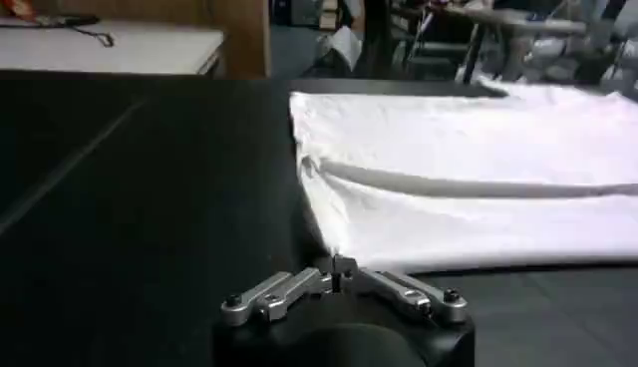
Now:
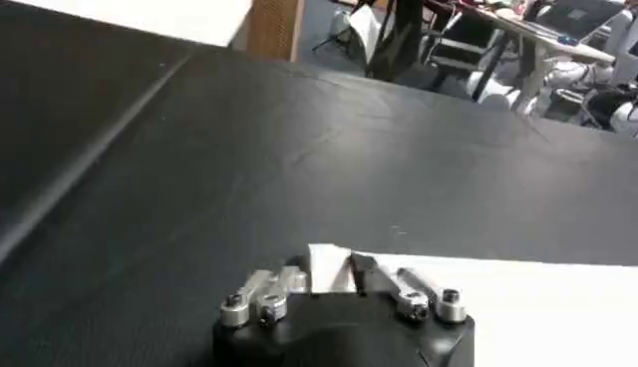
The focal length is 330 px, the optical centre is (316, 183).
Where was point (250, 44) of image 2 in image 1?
[228, 73]
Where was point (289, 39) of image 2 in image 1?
[263, 64]
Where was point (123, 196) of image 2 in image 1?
[91, 197]
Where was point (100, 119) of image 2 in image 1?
[75, 143]
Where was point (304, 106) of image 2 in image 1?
[262, 108]
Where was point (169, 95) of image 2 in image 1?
[138, 118]
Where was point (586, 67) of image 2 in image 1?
[563, 40]
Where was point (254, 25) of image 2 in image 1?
[230, 58]
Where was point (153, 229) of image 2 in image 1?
[116, 217]
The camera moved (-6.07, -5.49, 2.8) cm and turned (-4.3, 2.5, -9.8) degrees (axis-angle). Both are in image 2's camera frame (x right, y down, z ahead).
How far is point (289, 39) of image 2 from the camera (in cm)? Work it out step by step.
Same point in image 1: (263, 64)
Lens distortion: small
With the camera's turn undone = (263, 64) rotated by (4.3, -2.5, 9.8) degrees = (270, 25)
Shift in x = 270 - 289 = -19 px
Pixels from centre = 270 - 316 = -46 px
Depth = (focal length · move right - pixels from centre · move ahead) / shift = (330 · (-6.07) - (-46) · 2.8) / (-19) = (-2003.1 - (-128.8)) / (-19) = -1874.3 / (-19) = 98.6 cm
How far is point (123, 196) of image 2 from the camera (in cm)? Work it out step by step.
Same point in image 1: (91, 197)
Lens distortion: small
With the camera's turn undone = (91, 197) rotated by (4.3, -2.5, 9.8) degrees = (71, 131)
Shift in y = 131 - 196 = -65 px
Pixels from centre = 131 - 183 = -52 px
Depth = (focal length · move down - pixels from centre · move ahead) / shift = (330 · (-5.49) - (-52) · 2.8) / (-65) = (-1811.7 - (-145.6)) / (-65) = -1666.1 / (-65) = 25.6 cm
